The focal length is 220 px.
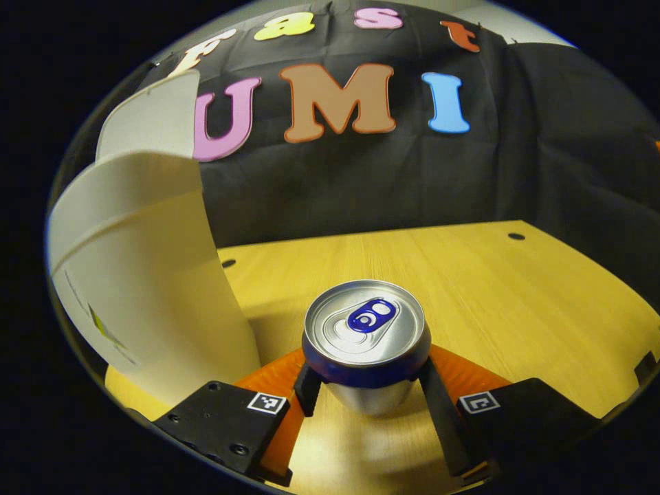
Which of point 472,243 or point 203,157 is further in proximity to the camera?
point 203,157

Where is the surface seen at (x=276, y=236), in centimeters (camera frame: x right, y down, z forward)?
(-17.9, -3.9, 70.1)

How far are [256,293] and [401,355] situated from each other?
0.376 meters

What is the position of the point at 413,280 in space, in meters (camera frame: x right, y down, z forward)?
(0.148, 0.069, 0.364)

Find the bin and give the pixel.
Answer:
(138, 275)

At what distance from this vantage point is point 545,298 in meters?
0.218

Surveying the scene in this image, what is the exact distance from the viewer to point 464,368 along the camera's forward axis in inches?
3.14

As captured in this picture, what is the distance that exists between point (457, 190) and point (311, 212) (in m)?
0.476

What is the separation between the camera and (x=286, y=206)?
646 millimetres

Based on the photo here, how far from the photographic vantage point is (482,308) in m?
0.257

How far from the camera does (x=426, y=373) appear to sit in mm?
92

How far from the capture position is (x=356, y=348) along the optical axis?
0.085 meters

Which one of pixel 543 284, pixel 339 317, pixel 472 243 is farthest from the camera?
pixel 472 243

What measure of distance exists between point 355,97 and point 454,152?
1.153 ft

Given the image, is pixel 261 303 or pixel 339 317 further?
pixel 261 303

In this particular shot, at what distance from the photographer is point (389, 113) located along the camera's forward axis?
491 mm

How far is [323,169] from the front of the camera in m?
0.586

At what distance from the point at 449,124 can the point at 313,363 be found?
0.721 metres
